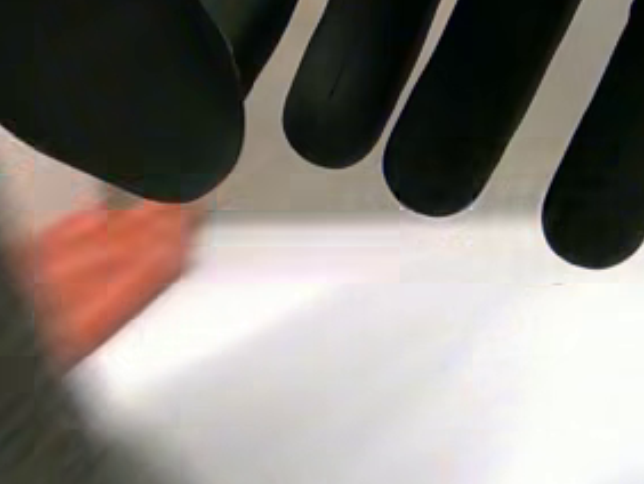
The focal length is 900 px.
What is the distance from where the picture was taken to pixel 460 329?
43.0cm

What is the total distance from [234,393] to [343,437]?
79 mm

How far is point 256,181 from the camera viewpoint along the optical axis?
2.682 feet

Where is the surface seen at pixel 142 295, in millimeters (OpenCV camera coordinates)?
(-111, 33, 560)

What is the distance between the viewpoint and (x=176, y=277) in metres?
0.623

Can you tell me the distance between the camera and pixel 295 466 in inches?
12.51

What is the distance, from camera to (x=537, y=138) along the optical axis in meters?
0.653

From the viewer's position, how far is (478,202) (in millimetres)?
695

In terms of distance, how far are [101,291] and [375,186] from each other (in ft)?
0.913

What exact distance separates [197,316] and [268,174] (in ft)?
0.964

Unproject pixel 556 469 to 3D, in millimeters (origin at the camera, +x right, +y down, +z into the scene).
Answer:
(74, 72, 285)

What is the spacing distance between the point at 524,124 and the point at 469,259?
5.68 inches

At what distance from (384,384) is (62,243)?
38.0 centimetres

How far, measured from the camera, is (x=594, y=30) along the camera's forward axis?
609 mm

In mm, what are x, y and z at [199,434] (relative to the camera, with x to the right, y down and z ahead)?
(-49, 77, 358)

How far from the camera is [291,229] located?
75.5 centimetres

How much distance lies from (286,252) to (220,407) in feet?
0.976

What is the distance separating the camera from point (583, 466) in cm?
28.4
